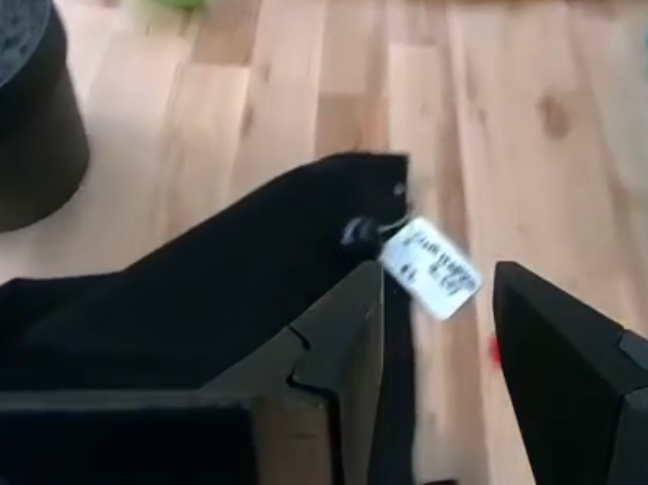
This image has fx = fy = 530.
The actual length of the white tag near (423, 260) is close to 2.0 in.
